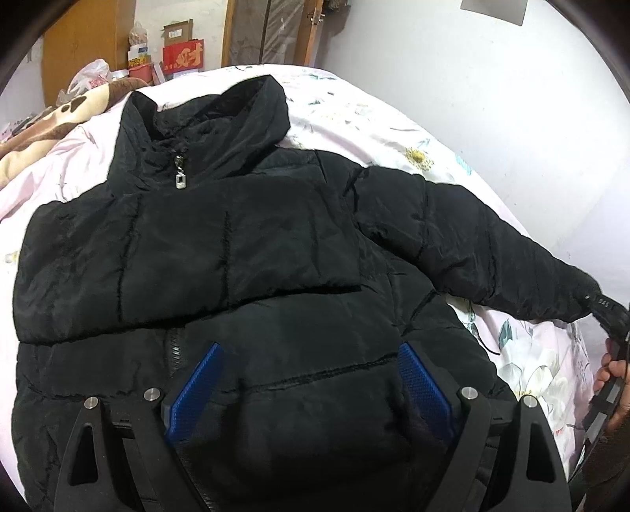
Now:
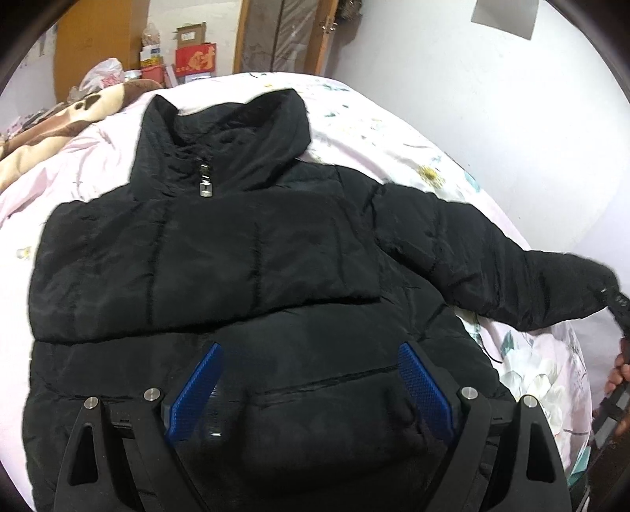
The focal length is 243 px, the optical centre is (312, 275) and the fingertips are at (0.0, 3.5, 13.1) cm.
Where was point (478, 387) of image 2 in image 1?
[478, 386]
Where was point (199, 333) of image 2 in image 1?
[168, 328]
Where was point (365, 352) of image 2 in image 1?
[345, 345]
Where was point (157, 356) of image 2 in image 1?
[128, 353]
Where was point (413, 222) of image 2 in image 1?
[398, 205]
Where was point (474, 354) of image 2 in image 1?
[469, 347]
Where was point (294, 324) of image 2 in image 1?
[266, 317]
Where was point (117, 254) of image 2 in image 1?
[91, 251]
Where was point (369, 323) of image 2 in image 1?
[348, 314]
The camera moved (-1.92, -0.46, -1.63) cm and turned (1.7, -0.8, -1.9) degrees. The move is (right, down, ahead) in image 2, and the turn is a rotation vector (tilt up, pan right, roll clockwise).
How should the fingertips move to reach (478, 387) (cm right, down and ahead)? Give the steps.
Same point in image 1: (478, 386)
Lens distortion: too large to triangulate
Depth by eye ≈ 16.2 cm
Right of the camera ≈ 14.8 cm
Down from the camera ≈ 10.0 cm
From the fingertips = (right, down, depth) - fingertips = (14.8, 10.0, 16.2) - (0.0, 3.5, 13.1) = (14.8, 6.5, 3.1) cm
Between the fingers? no
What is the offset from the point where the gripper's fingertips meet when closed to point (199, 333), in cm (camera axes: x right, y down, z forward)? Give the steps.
Same point in image 1: (168, 328)
Lens distortion: too large to triangulate
Depth by eye ≈ 18.0 cm
Right of the camera ≈ -9.3 cm
Down from the camera ≈ 4.8 cm
From the fingertips = (right, down, depth) - fingertips = (-9.3, 4.8, 18.0) - (0.0, 3.5, 13.1) = (-9.3, 1.3, 4.9) cm
Between the fingers? no
